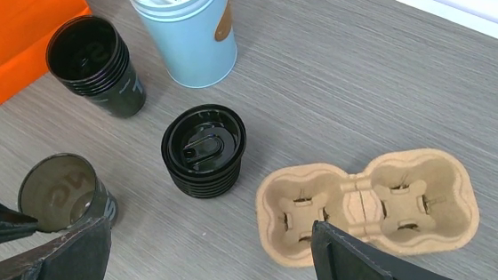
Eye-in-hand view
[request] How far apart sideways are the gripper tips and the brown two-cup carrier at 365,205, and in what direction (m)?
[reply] Right: 0.155 m
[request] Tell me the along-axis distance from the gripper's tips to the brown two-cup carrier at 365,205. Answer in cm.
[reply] Roughly 13.0 cm
